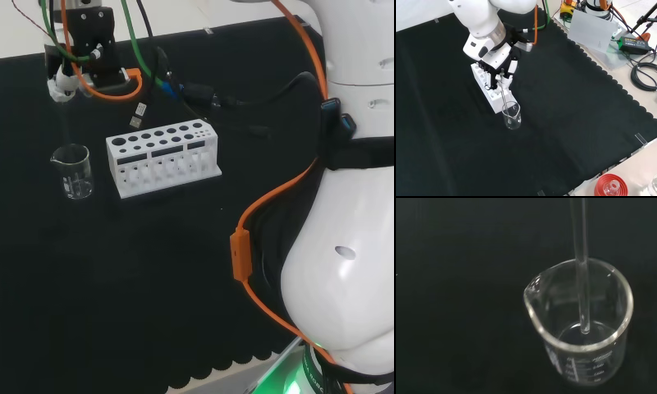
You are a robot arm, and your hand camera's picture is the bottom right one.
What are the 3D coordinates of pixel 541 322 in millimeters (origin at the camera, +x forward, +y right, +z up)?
(244, 11, -18)

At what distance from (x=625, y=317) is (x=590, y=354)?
0.032 metres

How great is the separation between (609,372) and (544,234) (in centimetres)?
17.8

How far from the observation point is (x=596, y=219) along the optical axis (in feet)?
1.275

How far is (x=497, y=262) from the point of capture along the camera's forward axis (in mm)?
385

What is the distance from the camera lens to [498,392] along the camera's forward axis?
1.031 ft

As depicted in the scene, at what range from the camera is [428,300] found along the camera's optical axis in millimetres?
377

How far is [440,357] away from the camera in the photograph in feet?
1.122

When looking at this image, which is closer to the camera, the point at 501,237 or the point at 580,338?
the point at 580,338

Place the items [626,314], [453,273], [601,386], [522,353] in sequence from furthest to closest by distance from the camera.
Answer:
[453,273]
[522,353]
[601,386]
[626,314]

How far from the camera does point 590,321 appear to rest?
30.5cm

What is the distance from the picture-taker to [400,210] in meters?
0.454

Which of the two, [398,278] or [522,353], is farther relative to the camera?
[398,278]

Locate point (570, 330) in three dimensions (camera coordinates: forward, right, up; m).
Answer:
(0.318, 0.039, -0.031)

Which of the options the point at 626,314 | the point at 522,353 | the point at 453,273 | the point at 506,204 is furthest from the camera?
the point at 506,204

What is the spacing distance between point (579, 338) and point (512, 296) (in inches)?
3.29

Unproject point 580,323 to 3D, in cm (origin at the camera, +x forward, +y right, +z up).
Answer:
(31.0, 4.8, -2.4)

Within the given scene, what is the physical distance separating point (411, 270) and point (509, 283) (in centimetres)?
11.6

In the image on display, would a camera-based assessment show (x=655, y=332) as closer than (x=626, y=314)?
No

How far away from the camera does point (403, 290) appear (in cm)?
38.9

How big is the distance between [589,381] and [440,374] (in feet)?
0.454

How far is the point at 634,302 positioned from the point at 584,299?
0.076 m

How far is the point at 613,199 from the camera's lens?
0.399m
